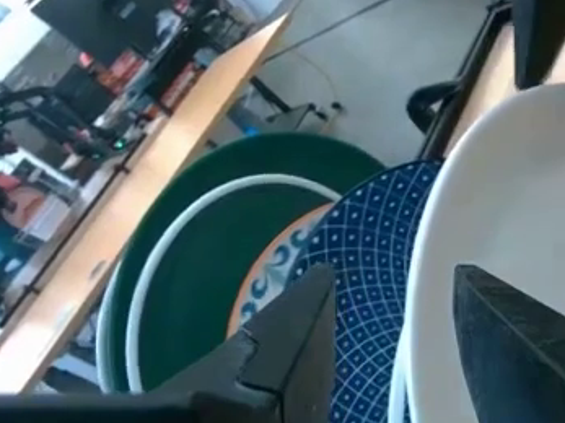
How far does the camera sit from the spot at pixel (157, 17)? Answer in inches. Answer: 109.4 in.
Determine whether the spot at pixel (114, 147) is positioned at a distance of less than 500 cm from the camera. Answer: Yes.
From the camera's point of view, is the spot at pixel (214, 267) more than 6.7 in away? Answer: Yes.
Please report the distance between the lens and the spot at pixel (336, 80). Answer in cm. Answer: 337.8 cm.
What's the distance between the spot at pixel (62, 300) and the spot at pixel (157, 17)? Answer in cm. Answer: 160.1 cm.
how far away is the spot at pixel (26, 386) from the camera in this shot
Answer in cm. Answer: 157.4 cm.
